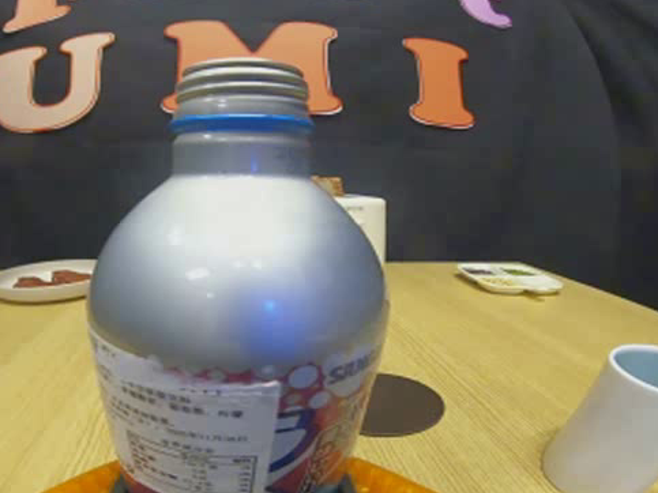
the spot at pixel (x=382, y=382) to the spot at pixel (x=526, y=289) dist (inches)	14.9
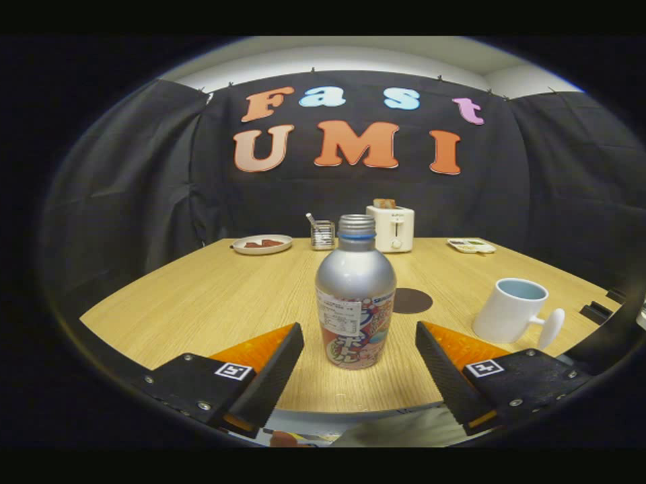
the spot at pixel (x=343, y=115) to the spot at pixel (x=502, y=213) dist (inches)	33.2
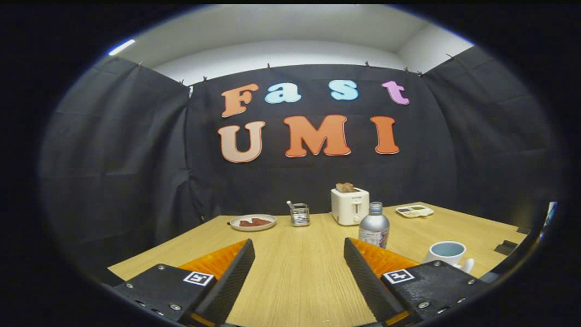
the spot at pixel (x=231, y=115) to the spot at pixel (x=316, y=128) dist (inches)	20.0
